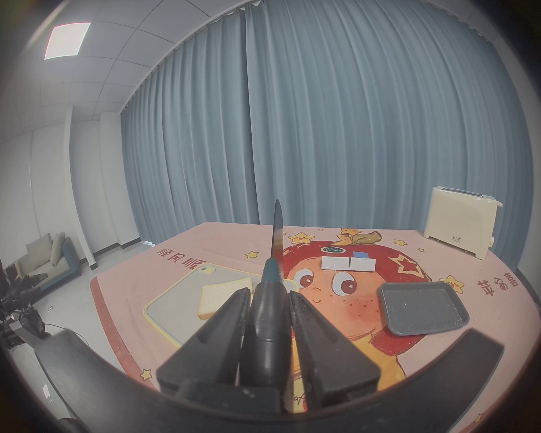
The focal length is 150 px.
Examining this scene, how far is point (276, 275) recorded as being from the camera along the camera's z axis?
0.09 metres

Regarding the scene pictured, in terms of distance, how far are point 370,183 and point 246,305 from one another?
3.356 ft

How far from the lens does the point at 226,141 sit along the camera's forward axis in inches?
43.10

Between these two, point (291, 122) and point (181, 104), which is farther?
point (181, 104)

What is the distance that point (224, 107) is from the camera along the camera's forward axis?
3.299 ft

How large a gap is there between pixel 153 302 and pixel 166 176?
1.83 m

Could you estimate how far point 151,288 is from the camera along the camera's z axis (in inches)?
10.23

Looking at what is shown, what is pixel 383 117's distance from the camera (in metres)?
0.66

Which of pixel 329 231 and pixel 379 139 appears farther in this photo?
pixel 379 139

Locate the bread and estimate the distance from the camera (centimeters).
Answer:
(223,296), 22.9 centimeters

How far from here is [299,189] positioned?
1.06 metres

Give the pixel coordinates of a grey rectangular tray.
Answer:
(422, 308)

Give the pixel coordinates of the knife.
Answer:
(276, 237)

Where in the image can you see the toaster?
(462, 221)

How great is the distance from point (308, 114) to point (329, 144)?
0.24 metres

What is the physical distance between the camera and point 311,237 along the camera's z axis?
45.7cm

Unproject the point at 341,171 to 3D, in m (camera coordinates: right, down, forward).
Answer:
(0.458, -0.286, 0.868)

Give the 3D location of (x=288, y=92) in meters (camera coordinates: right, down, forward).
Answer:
(0.124, -0.868, 0.845)

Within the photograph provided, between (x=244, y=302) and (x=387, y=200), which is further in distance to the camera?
(x=387, y=200)

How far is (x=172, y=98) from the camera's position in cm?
119.5

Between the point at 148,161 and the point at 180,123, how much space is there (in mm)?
961
